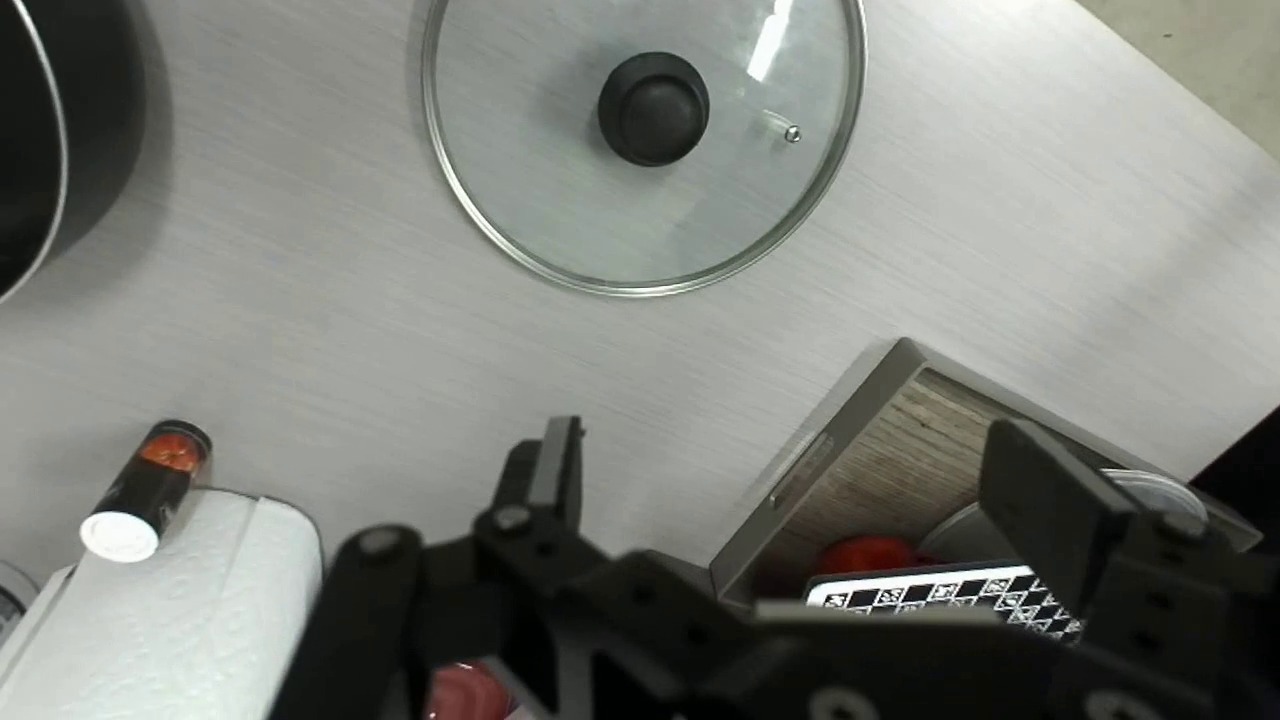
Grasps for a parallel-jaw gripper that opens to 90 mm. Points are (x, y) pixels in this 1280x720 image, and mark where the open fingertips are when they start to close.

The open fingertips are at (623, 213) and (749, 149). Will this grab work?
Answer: No

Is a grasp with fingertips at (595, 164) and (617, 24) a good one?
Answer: No

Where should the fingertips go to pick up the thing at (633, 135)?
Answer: [[584, 137], [718, 68]]

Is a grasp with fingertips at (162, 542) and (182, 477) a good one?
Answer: No

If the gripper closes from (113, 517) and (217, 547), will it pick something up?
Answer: No

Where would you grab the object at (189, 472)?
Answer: [[86, 486], [194, 519]]

